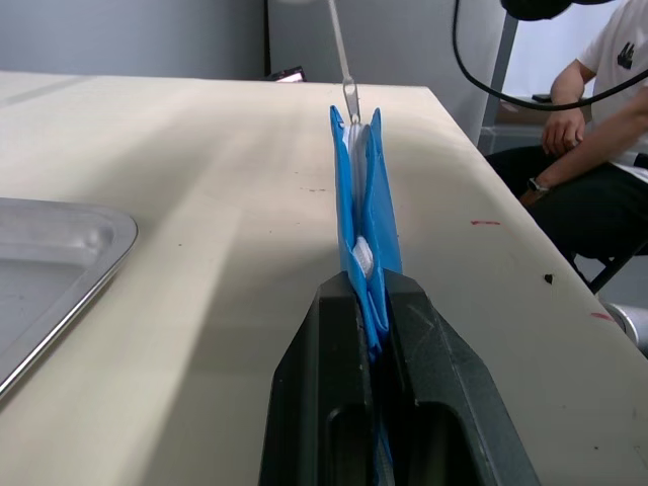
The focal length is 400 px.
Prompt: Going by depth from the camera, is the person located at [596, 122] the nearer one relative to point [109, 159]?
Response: no

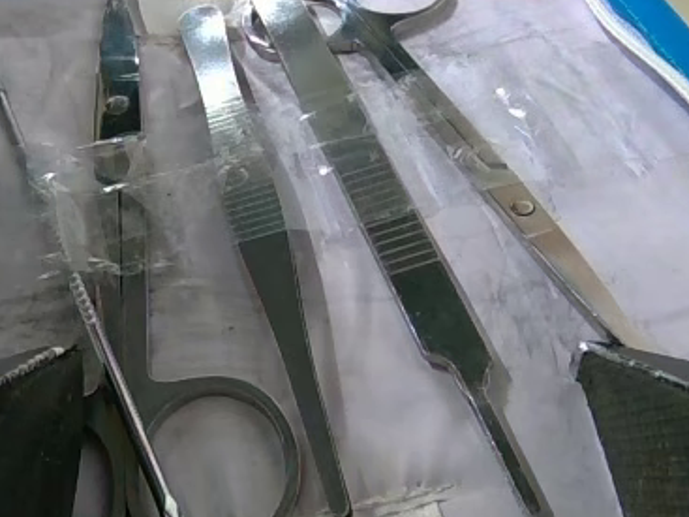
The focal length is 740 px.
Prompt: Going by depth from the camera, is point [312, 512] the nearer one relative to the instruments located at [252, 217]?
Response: yes

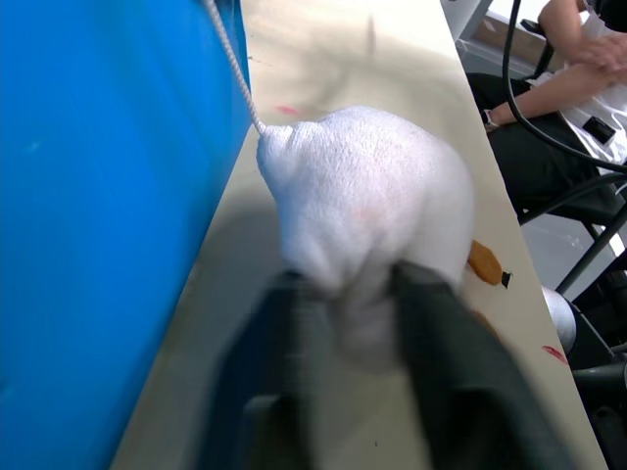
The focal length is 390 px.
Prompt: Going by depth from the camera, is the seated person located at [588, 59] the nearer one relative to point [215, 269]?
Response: no

